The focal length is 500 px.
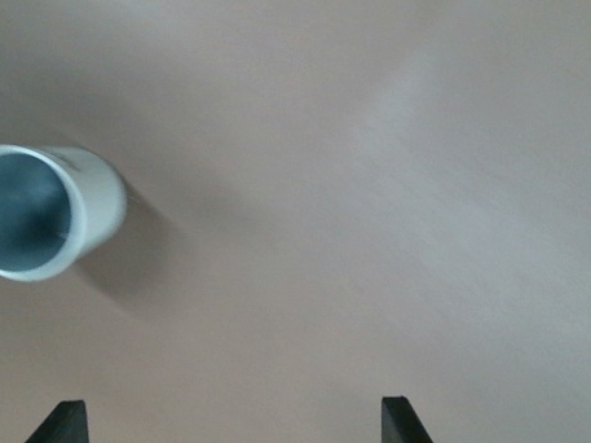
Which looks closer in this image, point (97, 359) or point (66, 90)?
point (66, 90)

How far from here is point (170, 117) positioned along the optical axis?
1.245 feet

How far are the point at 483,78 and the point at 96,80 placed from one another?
29.1 cm

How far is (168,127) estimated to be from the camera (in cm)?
38.1

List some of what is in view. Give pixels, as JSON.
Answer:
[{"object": "cup", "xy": [34, 215]}]

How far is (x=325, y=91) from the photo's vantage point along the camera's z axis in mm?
378

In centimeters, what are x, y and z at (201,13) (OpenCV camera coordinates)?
(-7.0, -15.4, 36.8)

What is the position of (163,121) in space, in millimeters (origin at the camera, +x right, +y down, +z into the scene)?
(-101, -77, 380)

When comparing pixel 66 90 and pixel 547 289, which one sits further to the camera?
pixel 547 289

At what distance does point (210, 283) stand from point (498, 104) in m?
0.260

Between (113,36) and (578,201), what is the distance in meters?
0.375

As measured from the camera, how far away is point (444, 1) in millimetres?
368

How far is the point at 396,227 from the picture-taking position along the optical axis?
1.292ft

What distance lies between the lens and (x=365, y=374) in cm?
41.2

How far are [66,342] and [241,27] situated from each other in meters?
0.290

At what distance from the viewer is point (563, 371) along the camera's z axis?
1.353 feet

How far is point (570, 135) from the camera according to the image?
384 mm
